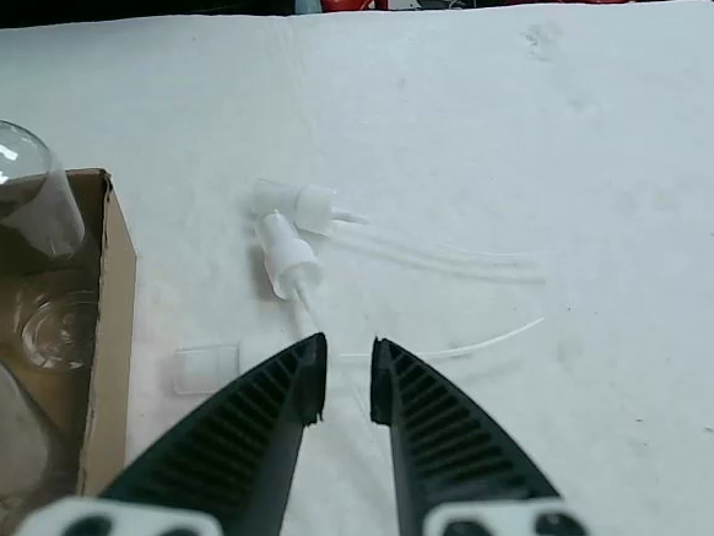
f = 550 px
Q: How far from the camera would you say the point at (656, 187) is, in inches? Use a full sentence.
A: The point at (656, 187) sits 12.4 inches from the camera.
Q: Could you estimate how far the point at (68, 402) is from the camera, in inches? Use a full sentence.
A: The distance between the lens and the point at (68, 402) is 8.3 inches.
Q: camera-to-point at (372, 210) minus camera-to-point at (128, 386), in inches? Use a full sentence.
A: From the camera, the point at (372, 210) is more distant than the point at (128, 386) by 2.8 inches.
Q: How far is the point at (656, 187) from the point at (23, 460), in inches? Use a full sentence.
A: The distance from the point at (656, 187) to the point at (23, 460) is 13.0 inches.
Q: Tell me which of the point at (23, 460) and the point at (166, 259) sits nearer to the lens. Use a full sentence.
A: Between the point at (23, 460) and the point at (166, 259), the one that comes first in depth is the point at (23, 460).
